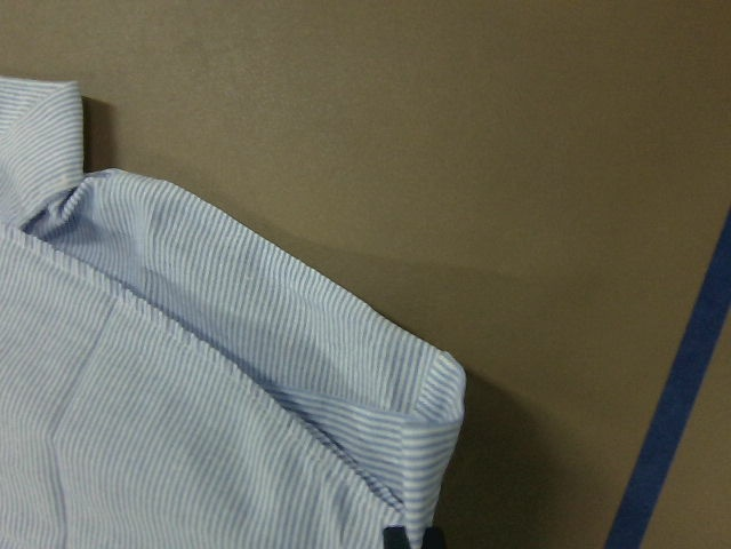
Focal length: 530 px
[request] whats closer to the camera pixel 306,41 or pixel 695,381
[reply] Pixel 695,381.
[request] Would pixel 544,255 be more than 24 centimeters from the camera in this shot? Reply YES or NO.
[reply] NO.
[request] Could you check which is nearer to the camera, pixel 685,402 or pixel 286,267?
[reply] Pixel 685,402.
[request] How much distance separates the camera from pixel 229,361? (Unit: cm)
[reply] About 20.4 centimeters.
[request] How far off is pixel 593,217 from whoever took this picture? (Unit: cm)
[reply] About 18.2 centimeters.
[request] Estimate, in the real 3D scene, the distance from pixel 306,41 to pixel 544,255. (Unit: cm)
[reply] About 12.5 centimeters.
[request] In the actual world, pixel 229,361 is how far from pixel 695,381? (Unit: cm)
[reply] About 16.3 centimeters.
